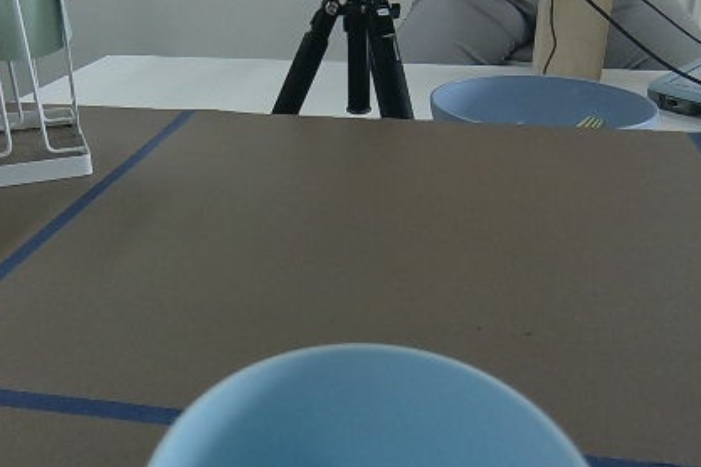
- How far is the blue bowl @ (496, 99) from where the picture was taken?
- 30.6 inches
